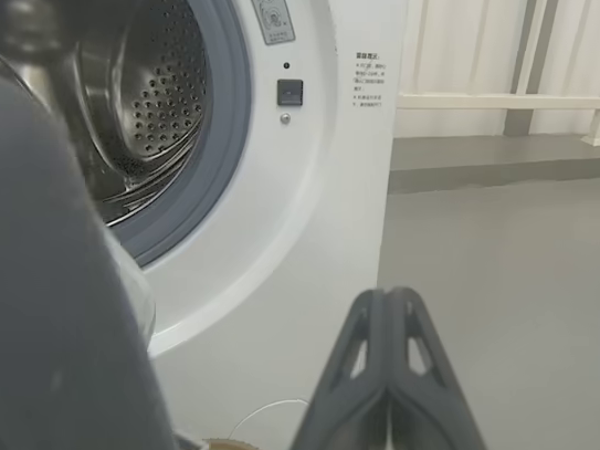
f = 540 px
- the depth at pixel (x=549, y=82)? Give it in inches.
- About 57.5 in
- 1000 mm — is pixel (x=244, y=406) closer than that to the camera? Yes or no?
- Yes
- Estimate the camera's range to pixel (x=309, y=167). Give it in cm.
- About 48.3 cm
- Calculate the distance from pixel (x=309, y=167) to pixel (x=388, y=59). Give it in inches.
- About 4.5 in
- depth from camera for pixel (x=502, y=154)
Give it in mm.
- About 1509 mm
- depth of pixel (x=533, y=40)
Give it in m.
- About 1.392 m
